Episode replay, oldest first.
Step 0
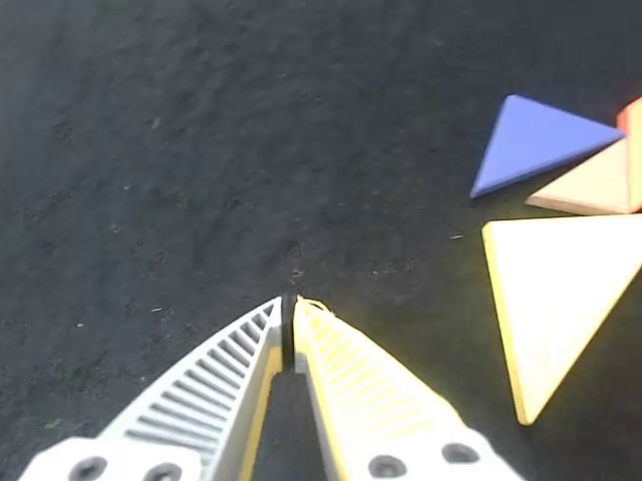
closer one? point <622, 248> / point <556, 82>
point <622, 248>

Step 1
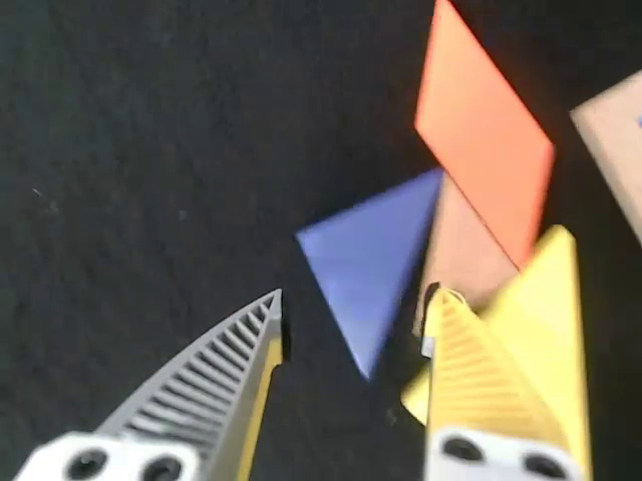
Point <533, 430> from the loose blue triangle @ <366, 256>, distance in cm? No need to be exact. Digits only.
6

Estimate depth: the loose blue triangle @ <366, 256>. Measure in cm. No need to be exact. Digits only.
13

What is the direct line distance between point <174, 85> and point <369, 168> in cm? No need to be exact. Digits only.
7

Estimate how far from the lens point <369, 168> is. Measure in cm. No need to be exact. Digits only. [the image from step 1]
13

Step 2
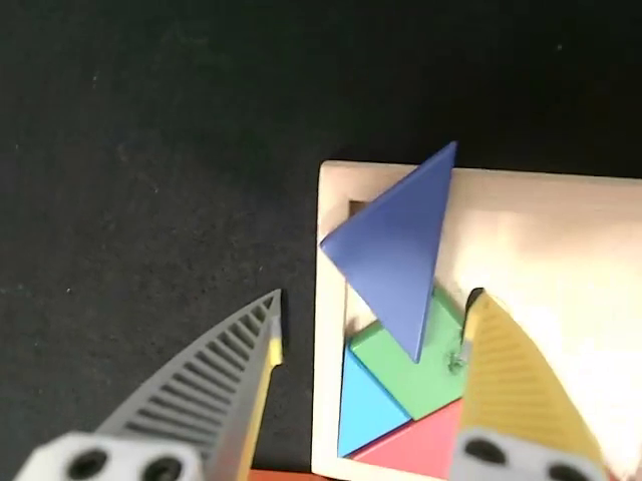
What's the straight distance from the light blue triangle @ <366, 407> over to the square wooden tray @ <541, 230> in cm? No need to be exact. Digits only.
8

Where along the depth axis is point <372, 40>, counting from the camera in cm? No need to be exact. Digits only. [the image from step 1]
13

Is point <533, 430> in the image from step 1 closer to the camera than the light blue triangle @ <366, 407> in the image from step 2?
Yep

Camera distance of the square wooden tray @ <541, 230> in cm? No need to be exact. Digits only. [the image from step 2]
13

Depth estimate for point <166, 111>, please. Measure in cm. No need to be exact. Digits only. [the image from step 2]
14

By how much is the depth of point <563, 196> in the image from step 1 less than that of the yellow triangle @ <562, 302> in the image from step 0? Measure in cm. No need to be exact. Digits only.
2

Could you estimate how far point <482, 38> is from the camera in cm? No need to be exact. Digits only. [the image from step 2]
12

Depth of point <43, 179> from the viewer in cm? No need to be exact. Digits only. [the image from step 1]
16

